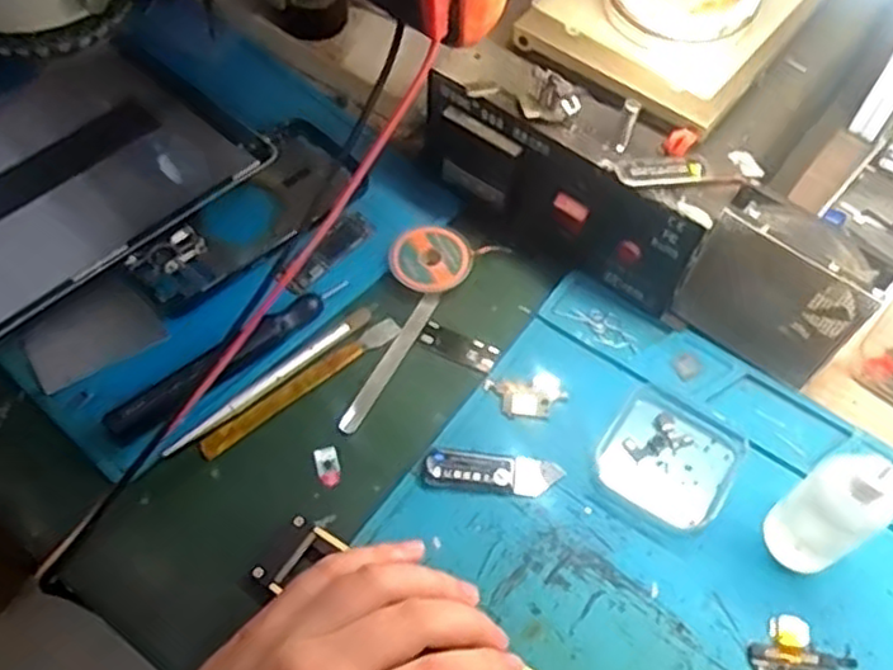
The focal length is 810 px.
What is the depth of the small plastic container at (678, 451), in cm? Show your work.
Opposite edges: (609, 428), (725, 497)
Physical size across the view ≈ 6.7 cm
Size in the image = sqrt((725 - 609)^2 + (497 - 428)^2) = 135 px
Distance = focal length * physical size / size in the image = 810 * 6.7 / 135 = 40.2 cm
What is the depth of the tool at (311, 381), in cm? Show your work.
Opposite edges: (199, 454), (396, 323)
Physical size across the view ≈ 12.3 cm
Size in the image = sqrt((396 - 199)^2 + (454 - 323)^2) = 237 px
Distance = focal length * physical size / size in the image = 810 * 12.3 / 237 = 42.0 cm
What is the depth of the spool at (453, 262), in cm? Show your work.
Opposite edges: (387, 264), (510, 251)
Physical size across the view ≈ 6.9 cm
Size in the image = sqrt((510 - 387)^2 + (264 - 251)^2) = 124 px
Distance = focal length * physical size / size in the image = 810 * 6.9 / 124 = 45.1 cm
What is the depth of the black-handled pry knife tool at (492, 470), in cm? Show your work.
Opposite edges: (422, 461), (562, 477)
Physical size across the view ≈ 6.8 cm
Size in the image = sqrt((562 - 422)^2 + (477 - 461)^2) = 141 px
Distance = focal length * physical size / size in the image = 810 * 6.8 / 141 = 39.1 cm
